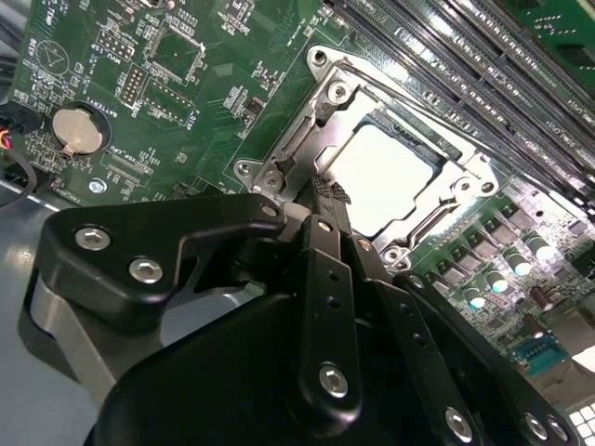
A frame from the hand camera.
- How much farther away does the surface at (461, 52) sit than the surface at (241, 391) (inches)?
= 2.9
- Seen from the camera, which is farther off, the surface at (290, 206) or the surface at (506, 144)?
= surface at (506, 144)
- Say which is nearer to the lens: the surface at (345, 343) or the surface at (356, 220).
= surface at (345, 343)
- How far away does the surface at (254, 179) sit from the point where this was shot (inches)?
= 6.4
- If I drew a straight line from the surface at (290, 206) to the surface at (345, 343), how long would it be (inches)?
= 2.6
